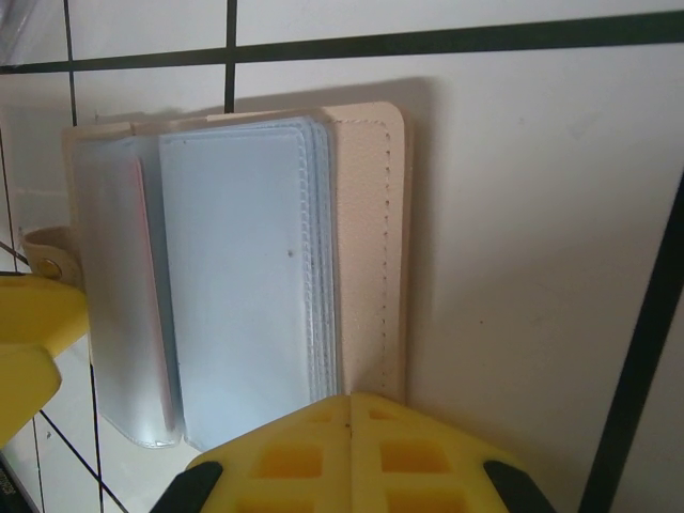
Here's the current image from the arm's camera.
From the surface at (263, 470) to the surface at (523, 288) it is 52 mm.
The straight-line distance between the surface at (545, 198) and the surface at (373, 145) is 31 mm.
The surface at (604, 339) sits 65 mm from the camera.
